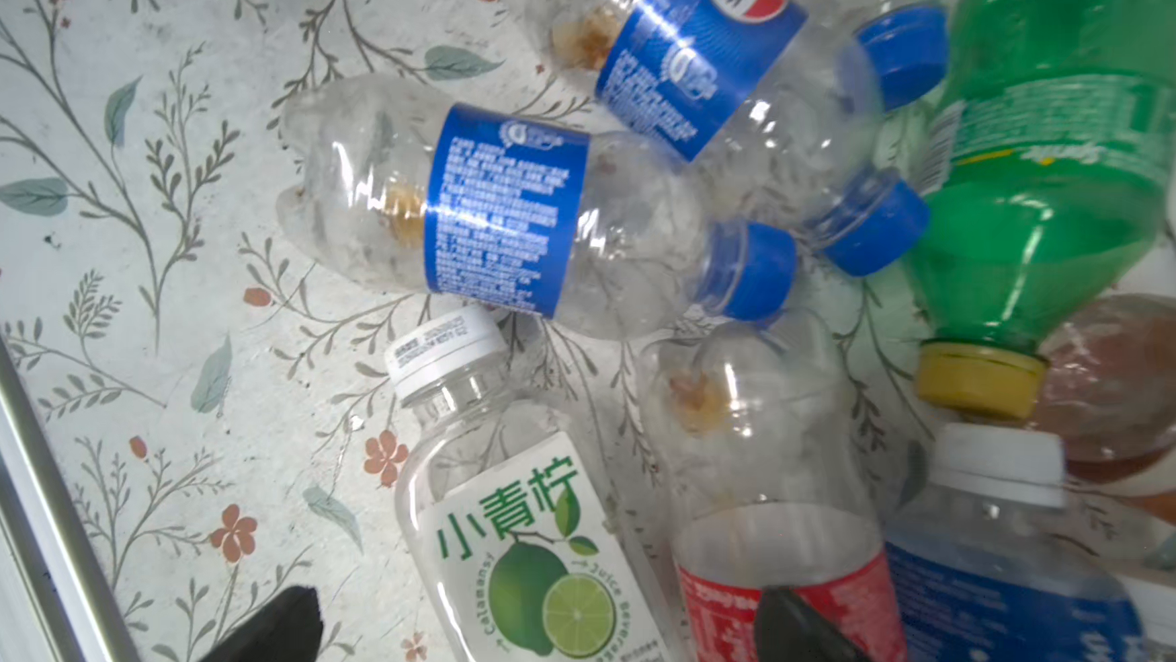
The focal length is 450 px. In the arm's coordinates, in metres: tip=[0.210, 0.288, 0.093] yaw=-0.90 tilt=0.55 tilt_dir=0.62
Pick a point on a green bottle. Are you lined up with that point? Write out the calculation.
Green bottle: at (1044, 171)
Spot straight below the gripper: (531, 545)
Offset right in the image ≈ 0.149 m
Offset up in the image ≈ 0.101 m
Image right, in the arm's axes = (cos(yaw), sin(yaw)) = (cos(-0.90), sin(-0.90)) = (0.622, -0.783)
Image up, in the arm's axes = (-sin(yaw), cos(yaw)) = (0.783, 0.622)
Move = offset right × image right + offset up × image up = 0.149 × (0.622, -0.783) + 0.101 × (0.783, 0.622) = (0.172, -0.054) m
New position = tip + move = (0.210, 0.288) + (0.172, -0.054) = (0.382, 0.234) m
Distance to move = √(0.172² + (-0.054)²) = 0.180 m
Lined up (within 0.02 m)? 0.180 ≥ 0.02, so no
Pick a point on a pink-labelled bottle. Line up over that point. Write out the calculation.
Pink-labelled bottle: at (744, 395)
Spot straight below the gripper: (531, 545)
Offset right in the image ≈ 0.059 m
Offset up in the image ≈ 0.041 m
Image right, in the arm's axes = (cos(yaw), sin(yaw)) = (cos(-0.90), sin(-0.90)) = (0.622, -0.783)
Image up, in the arm's axes = (-sin(yaw), cos(yaw)) = (0.783, 0.622)
Move = offset right × image right + offset up × image up = 0.059 × (0.622, -0.783) + 0.041 × (0.783, 0.622) = (0.069, -0.021) m
New position = tip + move = (0.210, 0.288) + (0.069, -0.021) = (0.279, 0.267) m
Distance to move = √(0.069² + (-0.021)²) = 0.072 m
Already lined up (within 0.02 m)? 0.072 ≥ 0.02, so no
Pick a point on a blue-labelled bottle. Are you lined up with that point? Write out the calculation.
Blue-labelled bottle: at (449, 197)
Spot straight below the gripper: (531, 545)
Offset right in the image ≈ -0.023 m
Offset up in the image ≈ 0.092 m
Image right, in the arm's axes = (cos(yaw), sin(yaw)) = (cos(-0.90), sin(-0.90)) = (0.622, -0.783)
Image up, in the arm's axes = (-sin(yaw), cos(yaw)) = (0.783, 0.622)
Move = offset right × image right + offset up × image up = -0.023 × (0.622, -0.783) + 0.092 × (0.783, 0.622) = (0.058, 0.075) m
New position = tip + move = (0.210, 0.288) + (0.058, 0.075) = (0.268, 0.363) m
Distance to move = √(0.058² + 0.075²) = 0.095 m
Lined up (within 0.02 m)? 0.095 ≥ 0.02, so no
